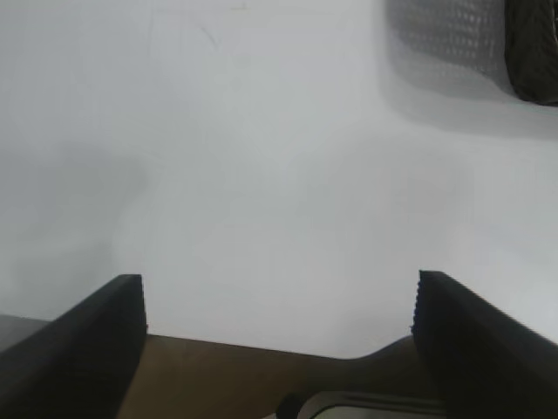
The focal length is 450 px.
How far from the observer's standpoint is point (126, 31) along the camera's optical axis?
0.346 metres

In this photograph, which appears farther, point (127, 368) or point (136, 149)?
point (136, 149)

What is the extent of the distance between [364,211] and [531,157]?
136mm

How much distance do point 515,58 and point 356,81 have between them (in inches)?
4.59

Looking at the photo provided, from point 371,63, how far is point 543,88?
0.397 ft

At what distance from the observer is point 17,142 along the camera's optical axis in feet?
1.049

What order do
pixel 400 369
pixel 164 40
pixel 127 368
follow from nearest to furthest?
pixel 127 368, pixel 400 369, pixel 164 40

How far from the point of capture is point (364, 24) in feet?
1.183

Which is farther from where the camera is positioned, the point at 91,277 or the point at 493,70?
the point at 493,70

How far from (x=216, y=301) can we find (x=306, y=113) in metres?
0.152

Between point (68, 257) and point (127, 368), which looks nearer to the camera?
point (127, 368)

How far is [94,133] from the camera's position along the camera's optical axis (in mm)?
325

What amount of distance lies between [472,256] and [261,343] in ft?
0.522

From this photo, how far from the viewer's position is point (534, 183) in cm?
33.6

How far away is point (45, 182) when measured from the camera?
315 millimetres

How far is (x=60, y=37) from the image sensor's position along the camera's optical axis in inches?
13.41

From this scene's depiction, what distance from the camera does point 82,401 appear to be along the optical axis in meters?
0.086

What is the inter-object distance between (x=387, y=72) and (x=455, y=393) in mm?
290

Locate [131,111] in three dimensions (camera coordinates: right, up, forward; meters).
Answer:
(-0.112, 0.064, 0.331)

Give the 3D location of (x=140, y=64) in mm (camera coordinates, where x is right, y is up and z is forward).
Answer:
(-108, 101, 340)

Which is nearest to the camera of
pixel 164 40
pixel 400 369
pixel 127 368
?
pixel 127 368

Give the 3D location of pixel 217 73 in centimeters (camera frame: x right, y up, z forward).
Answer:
(-5.1, 9.4, 34.2)

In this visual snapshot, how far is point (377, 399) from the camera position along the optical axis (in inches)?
11.56
